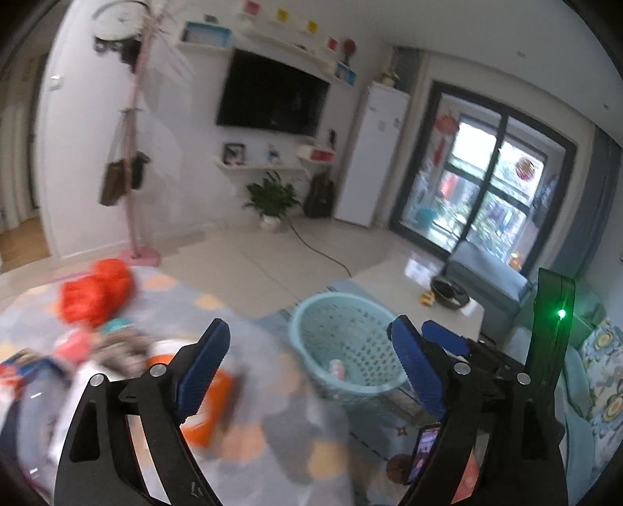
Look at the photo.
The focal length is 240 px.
Q1. What's the distance to pixel <142, 224> from the camera position?
Options: 1.48 m | 0.81 m
A1. 1.48 m

Q2. Identify whichever of pixel <398, 290> and the pale blue basket seen at <312, 323> lies farther from the camera.
Options: pixel <398, 290> | the pale blue basket seen at <312, 323>
A2. pixel <398, 290>

Q3. distance from camera to the pink-and-white bottle seen at <338, 367>?
Options: 0.63 m | 0.36 m | 1.09 m | 0.21 m
A3. 0.63 m

Q4. Who is nearer to the camera, pixel <212, 171> or pixel <498, 237>?
Options: pixel <498, 237> | pixel <212, 171>
A4. pixel <212, 171>

Q5. Of the two, pixel <502, 202> and pixel <307, 391>, which is closest to the camera?
Options: pixel <502, 202> | pixel <307, 391>
A5. pixel <307, 391>

